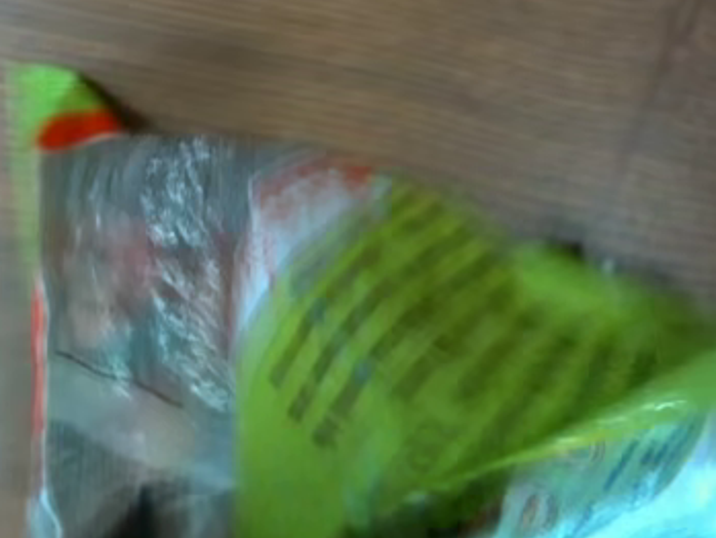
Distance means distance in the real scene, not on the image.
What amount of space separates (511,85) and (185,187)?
81mm

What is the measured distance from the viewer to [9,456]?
180mm

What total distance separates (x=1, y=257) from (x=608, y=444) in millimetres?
160

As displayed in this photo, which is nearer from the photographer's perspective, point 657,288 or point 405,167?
point 405,167

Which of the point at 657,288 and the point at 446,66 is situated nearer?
the point at 446,66

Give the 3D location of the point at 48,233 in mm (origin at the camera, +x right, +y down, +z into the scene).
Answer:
(-77, -9, 155)

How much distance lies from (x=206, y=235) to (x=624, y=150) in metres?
0.104

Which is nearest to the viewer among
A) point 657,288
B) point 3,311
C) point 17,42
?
point 17,42

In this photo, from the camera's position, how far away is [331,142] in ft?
0.534

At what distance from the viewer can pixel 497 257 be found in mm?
177

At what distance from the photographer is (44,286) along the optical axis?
0.524 feet

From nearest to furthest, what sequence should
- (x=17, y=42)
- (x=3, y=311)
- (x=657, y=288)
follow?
1. (x=17, y=42)
2. (x=3, y=311)
3. (x=657, y=288)

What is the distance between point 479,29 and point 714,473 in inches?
4.99

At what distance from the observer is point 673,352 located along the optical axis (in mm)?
188

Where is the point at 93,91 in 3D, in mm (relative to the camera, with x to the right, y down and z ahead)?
(-62, -42, 150)

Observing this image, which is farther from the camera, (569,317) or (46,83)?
(569,317)

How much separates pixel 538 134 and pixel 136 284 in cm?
10.4

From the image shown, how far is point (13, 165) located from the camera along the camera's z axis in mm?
153

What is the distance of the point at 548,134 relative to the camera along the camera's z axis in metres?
0.170

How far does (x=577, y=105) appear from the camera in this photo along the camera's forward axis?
16.9cm

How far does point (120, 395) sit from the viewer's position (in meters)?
0.159

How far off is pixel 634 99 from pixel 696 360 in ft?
0.234

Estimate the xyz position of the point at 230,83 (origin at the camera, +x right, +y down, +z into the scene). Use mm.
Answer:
(-30, -44, 154)
